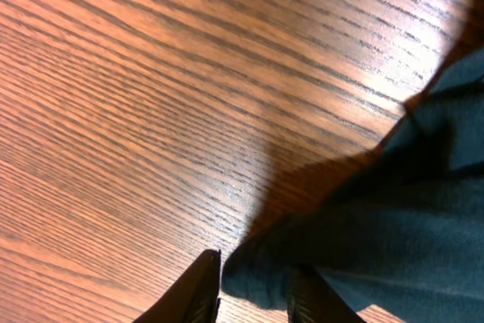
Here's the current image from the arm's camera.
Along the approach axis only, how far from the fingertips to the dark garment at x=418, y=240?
17 millimetres
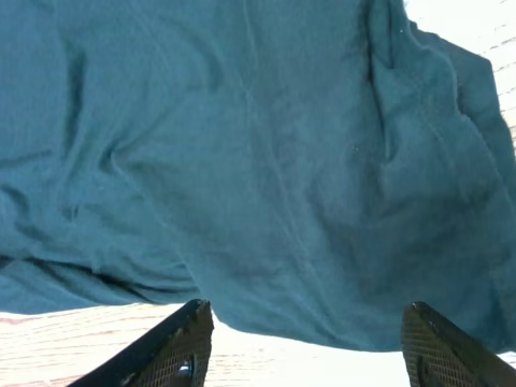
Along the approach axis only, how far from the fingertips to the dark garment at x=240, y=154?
143 millimetres
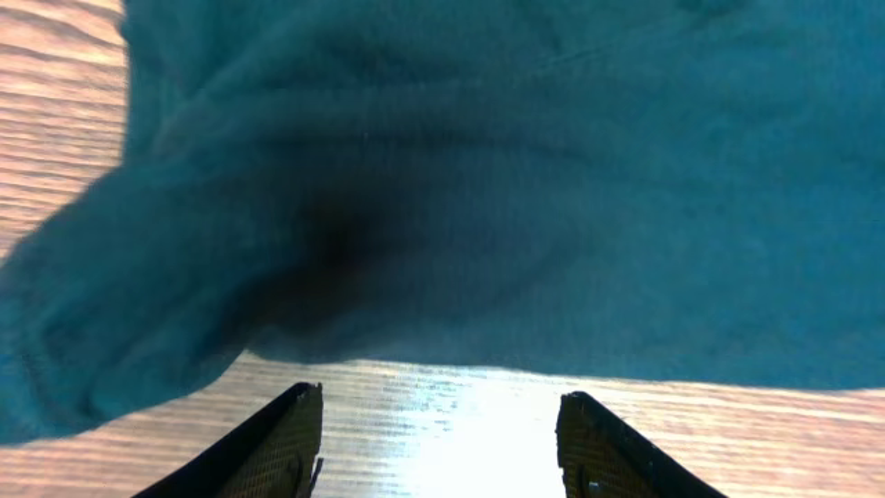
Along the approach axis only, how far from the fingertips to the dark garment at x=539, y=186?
63 millimetres
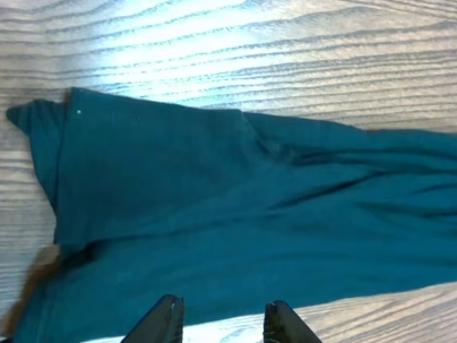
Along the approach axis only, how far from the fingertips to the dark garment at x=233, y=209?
177 millimetres
